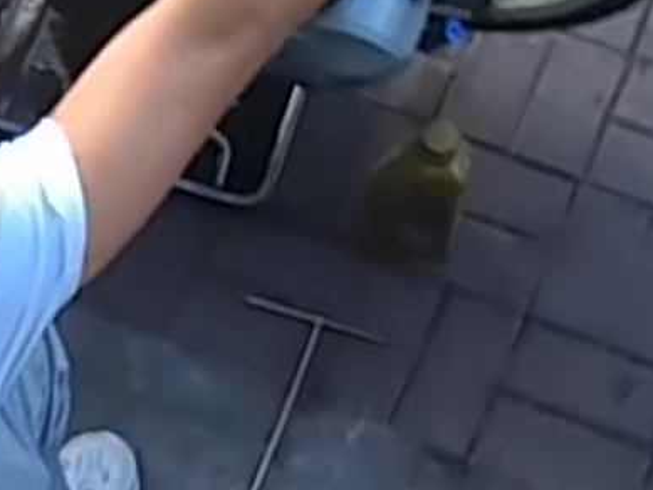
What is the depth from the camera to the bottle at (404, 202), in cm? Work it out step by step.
Edge pixels: (440, 117), (402, 267)
Real span across the view ≈ 17.7 cm
Span in pixels = √((440 - 402)² + (267 - 117)²) = 155 px
Focal length ≈ 1340 px
Depth = focal length · real span / span in pixels = 1340 · 17.7 / 155 = 153.0 cm
